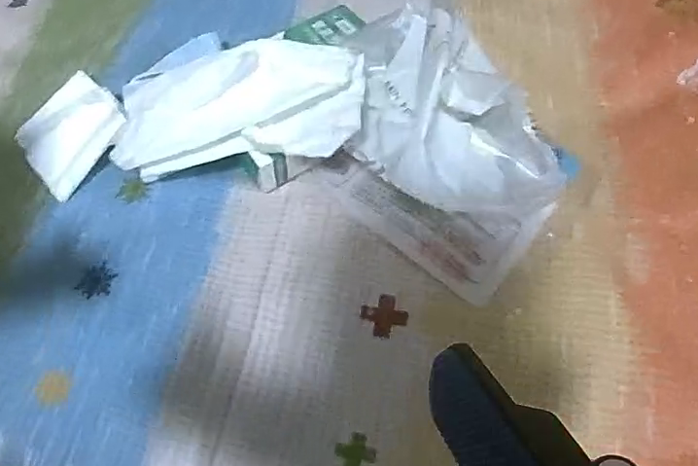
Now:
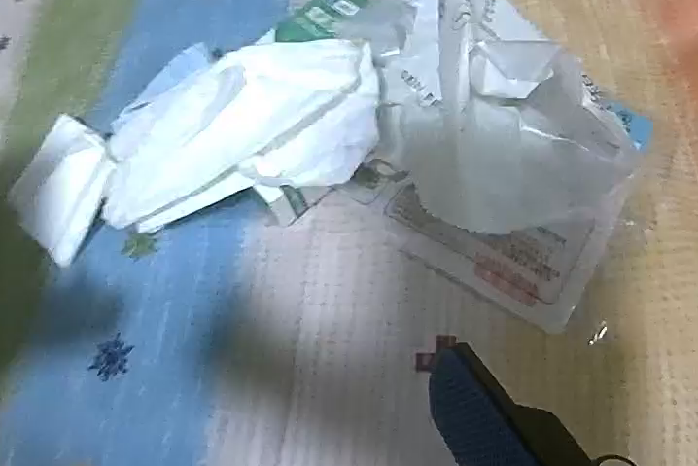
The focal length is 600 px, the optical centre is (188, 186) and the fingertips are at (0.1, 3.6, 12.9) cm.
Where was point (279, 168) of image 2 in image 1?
[274, 139]
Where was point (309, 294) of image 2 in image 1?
[279, 248]
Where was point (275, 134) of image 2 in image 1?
[275, 112]
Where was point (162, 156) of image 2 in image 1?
[175, 114]
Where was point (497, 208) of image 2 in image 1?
[444, 198]
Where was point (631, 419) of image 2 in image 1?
[532, 383]
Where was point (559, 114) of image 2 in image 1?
[504, 134]
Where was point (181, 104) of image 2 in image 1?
[200, 75]
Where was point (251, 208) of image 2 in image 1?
[238, 173]
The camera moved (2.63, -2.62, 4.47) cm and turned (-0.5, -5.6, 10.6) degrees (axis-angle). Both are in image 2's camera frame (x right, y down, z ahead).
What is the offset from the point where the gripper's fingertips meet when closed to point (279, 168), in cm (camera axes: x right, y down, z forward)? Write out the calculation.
In image 1: (274, 139)
Lens distortion: small
With the camera's turn undone = (274, 139) rotated by (0.5, 5.6, -10.6) degrees = (324, 112)
Disparity in y = 112 − 168 = -56 px
Pixels from centre = 112 − 186 = -74 px
Depth = (focal length × move down − pixels from centre × move ahead) ÷ disparity = (600 × (-2.62) − (-74) × 4.47) ÷ (-56) = (-1572 − (-330.78)) ÷ (-56) = -1241.22 ÷ (-56) = 22.2 cm
Right of the camera = (x − centre x) × depth ÷ focal length = (279 − 188) × 22.2 ÷ 600 = 3.4 cm
Down from the camera = (y − centre y) × depth ÷ focal length = (168 − 186) × 22.2 ÷ 600 = -0.7 cm
Offset = (right, down, depth) − fingertips = (3.4, -0.7, 22.2) − (0.1, 3.6, 12.9) = (3.3, -4.3, 9.3) cm
Is that point where the fingertips would close? no
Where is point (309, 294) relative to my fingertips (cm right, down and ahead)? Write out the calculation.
In image 1: (279, 248)
Lens distortion: small
With the camera's turn undone = (279, 248) rotated by (0.5, 5.6, -10.6) degrees = (349, 220)
Disparity in y = 220 − 294 = -74 px
Pixels from centre = 220 − 186 = 34 px
Depth = (focal length × move down − pixels from centre × move ahead) ÷ disparity = (600 × (-2.62) − 34 × 4.47) ÷ (-74) = (-1572 − 151.98) ÷ (-74) = -1723.98 ÷ (-74) = 23.3 cm
Right of the camera ≈ 4.8 cm
Down from the camera ≈ 4.3 cm
Offset = (right, down, depth) − fingertips = (4.8, 4.3, 23.3) − (0.1, 3.6, 12.9) = (4.7, 0.7, 10.4) cm
Is that point where the fingertips would close? no
